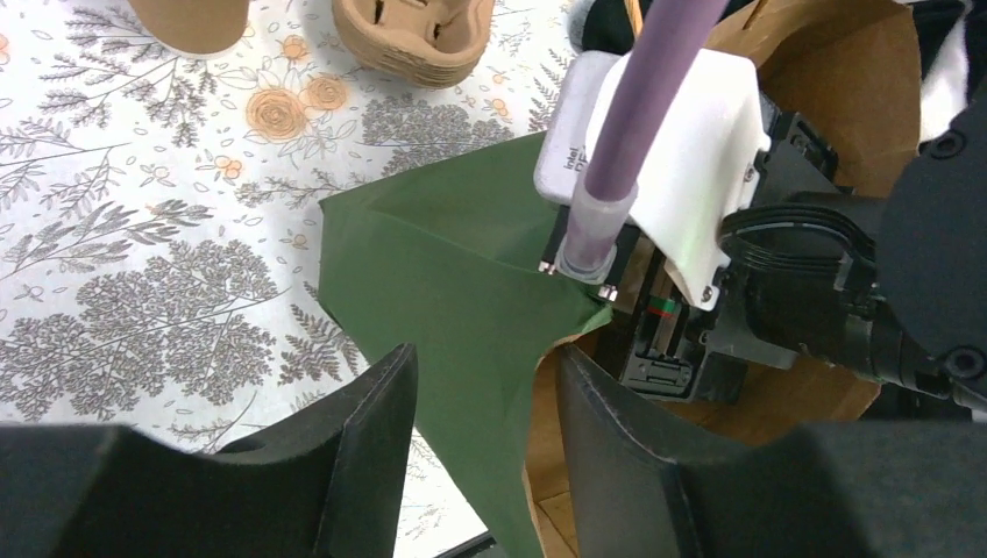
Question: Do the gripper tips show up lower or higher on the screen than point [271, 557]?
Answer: In the photo, the gripper tips appear higher than point [271, 557].

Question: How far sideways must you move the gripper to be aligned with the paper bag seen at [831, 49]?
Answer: For the paper bag seen at [831, 49]: 13.4 cm to the right.

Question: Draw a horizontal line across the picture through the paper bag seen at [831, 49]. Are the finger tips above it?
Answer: No.

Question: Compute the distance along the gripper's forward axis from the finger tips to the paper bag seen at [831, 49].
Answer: It's 11.5 cm.

